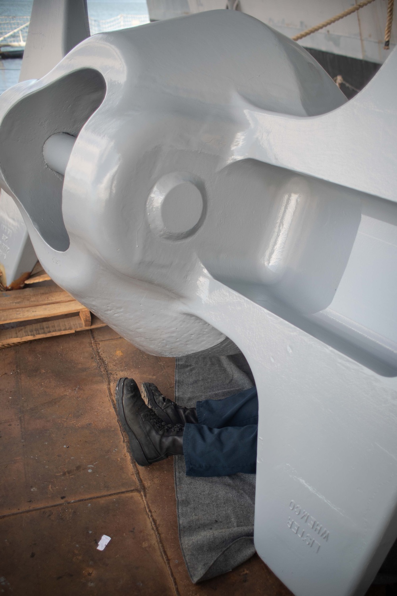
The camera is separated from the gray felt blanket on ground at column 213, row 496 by 201.9 centimetres.
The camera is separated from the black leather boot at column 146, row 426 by 211.6 centimetres.
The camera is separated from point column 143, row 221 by 165.4 centimetres.
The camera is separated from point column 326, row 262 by 175.0 centimetres.
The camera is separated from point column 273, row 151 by 161.4 centimetres.
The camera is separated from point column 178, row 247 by 171.0 centimetres.
